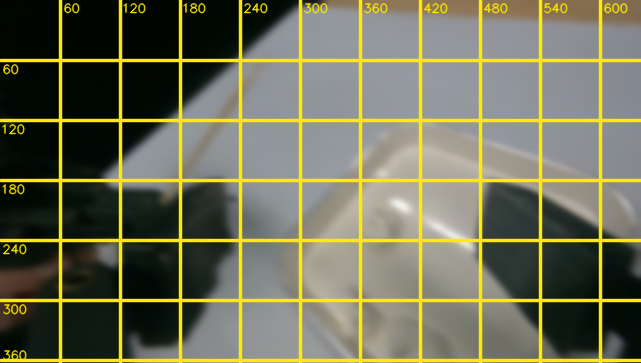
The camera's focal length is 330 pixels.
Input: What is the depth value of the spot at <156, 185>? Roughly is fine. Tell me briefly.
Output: Roughly 37 cm.
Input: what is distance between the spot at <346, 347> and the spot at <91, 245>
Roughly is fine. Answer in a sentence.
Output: They're about 15 cm apart.
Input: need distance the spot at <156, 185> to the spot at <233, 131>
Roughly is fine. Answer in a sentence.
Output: I'd say 11 cm.
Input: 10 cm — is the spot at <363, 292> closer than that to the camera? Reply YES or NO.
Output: NO
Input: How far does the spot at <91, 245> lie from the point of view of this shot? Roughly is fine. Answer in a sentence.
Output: It's 18 cm away.
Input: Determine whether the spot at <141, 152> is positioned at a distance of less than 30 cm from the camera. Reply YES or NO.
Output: NO
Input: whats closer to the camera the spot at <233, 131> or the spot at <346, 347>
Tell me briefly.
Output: the spot at <346, 347>
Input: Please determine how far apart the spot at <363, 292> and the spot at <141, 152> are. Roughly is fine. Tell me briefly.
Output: 37 cm or so.
